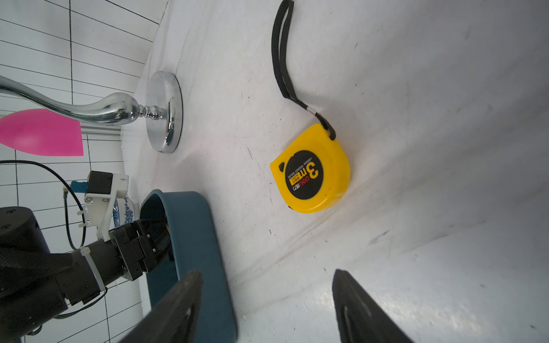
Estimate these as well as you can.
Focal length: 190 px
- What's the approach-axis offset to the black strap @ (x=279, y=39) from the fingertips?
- About 15.1 centimeters along the axis.
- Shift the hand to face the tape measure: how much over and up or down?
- Shift it 3.1 centimeters to the right and 2.7 centimeters up.
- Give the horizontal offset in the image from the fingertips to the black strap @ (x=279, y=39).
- That's 0.9 centimeters to the right.
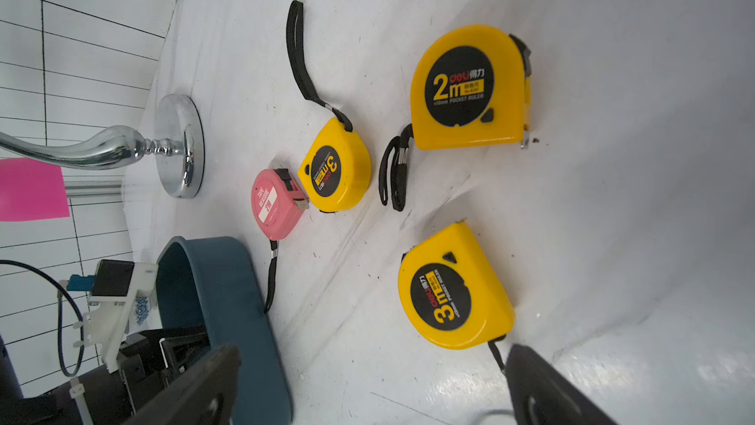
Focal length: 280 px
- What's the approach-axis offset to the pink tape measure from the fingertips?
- About 16.8 centimeters along the axis.
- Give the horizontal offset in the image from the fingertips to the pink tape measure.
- That's 8.7 centimeters to the left.
